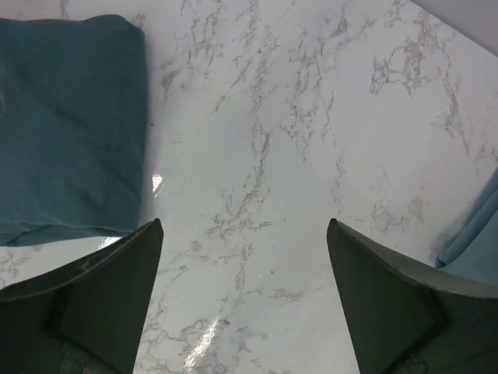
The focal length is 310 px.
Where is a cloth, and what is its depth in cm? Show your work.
Pixel: (73, 77)
Edges: (73, 21), (73, 238)
Size in pixels = 238 - 21 = 217 px
Physical size ≈ 25.2 cm
Distance = focal length × physical size / size in pixels = 310 × 25.2 / 217 = 36.0 cm
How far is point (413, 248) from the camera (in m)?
0.369
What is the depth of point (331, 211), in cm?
37.3
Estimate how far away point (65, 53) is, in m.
0.336
